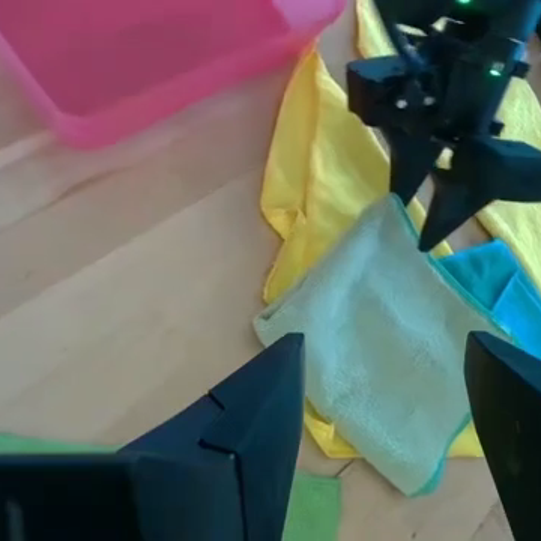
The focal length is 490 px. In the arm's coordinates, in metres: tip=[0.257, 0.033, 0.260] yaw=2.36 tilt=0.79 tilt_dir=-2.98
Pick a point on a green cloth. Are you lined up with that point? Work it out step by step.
Green cloth: at (310, 517)
Going straight down, the gripper lands at: (151, 392)
Offset right in the picture ~ 0.121 m
Offset up in the picture ~ -0.090 m
Picture right, in the arm's axes = (cos(yaw), sin(yaw)) = (cos(2.36), sin(2.36)) = (-0.710, 0.704)
Picture up, in the arm's axes = (-sin(yaw), cos(yaw)) = (-0.704, -0.710)
Move = offset right * picture right + offset up * picture up = 0.121 * (-0.710, 0.704) + (-0.090) * (-0.704, -0.710) = (-0.023, 0.149) m
New position = tip + move = (0.257, 0.033) + (-0.023, 0.149) = (0.234, 0.182) m
Distance to move = sqrt((-0.023)**2 + 0.149**2) = 0.151 m
Lined up (within 0.02 m)? 0.151 >= 0.02, so no
